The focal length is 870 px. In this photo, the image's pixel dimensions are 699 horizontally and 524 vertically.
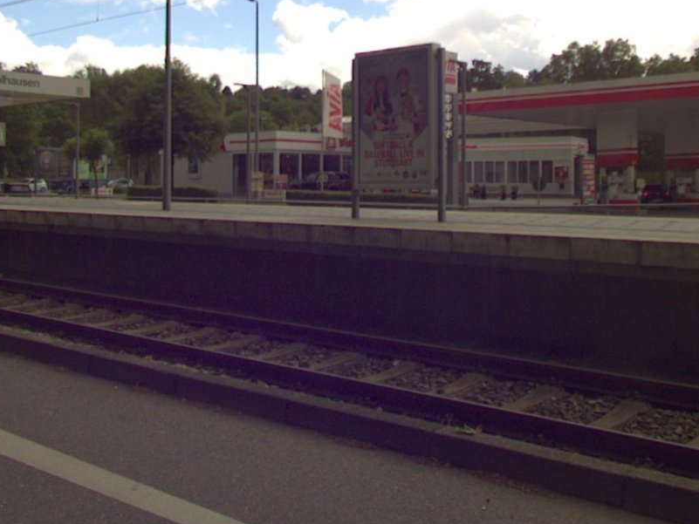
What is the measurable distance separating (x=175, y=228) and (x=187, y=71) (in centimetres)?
3682

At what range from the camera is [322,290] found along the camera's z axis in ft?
33.8

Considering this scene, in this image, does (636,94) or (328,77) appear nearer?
(636,94)

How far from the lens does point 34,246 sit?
1428cm

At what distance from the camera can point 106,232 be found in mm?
11912

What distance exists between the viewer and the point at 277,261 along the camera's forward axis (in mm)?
10682

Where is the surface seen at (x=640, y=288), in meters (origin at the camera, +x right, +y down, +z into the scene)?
(2.56, 0.21, 7.93)

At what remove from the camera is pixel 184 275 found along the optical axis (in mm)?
11884

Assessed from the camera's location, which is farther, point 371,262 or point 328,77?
point 328,77

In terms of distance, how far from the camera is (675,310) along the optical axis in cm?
771

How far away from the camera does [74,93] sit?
1916cm

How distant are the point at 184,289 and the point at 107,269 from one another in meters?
1.79

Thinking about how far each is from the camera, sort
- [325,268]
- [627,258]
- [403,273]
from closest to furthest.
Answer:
1. [627,258]
2. [403,273]
3. [325,268]

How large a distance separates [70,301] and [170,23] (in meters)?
5.62

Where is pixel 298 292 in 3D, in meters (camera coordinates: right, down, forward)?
(-0.61, 0.35, 10.50)

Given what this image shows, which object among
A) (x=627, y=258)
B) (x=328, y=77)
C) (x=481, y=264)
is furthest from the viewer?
(x=328, y=77)

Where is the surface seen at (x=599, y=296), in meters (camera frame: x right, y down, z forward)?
(2.26, 0.29, 8.13)

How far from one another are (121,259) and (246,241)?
3.34 m

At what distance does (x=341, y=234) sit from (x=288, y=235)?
2.48 ft

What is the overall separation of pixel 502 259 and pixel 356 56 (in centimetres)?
481

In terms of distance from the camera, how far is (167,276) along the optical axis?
1216 centimetres

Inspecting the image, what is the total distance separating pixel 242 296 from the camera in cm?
1115

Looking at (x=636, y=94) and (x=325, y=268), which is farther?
(x=636, y=94)
